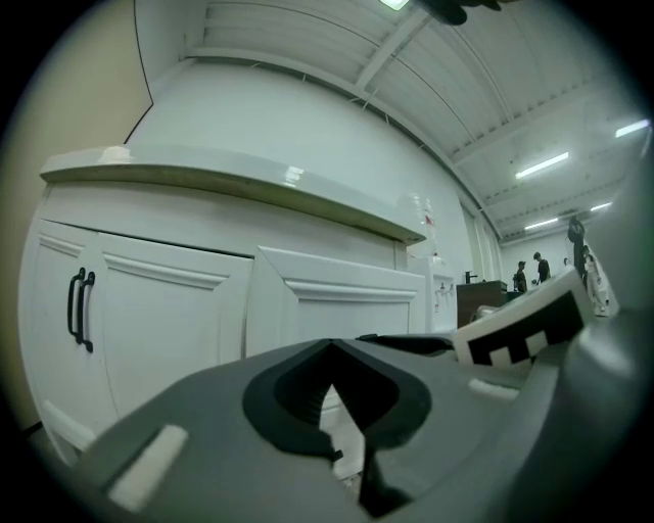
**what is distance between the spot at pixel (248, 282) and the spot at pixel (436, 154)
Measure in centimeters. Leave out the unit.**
295.9

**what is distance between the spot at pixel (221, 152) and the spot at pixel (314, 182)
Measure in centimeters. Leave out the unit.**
15.1

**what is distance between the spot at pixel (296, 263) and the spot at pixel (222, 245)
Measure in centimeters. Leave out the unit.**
13.0

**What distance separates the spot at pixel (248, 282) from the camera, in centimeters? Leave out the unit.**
20.4

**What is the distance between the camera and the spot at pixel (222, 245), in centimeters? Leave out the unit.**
19.8

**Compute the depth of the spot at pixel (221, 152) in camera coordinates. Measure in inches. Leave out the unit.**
6.8

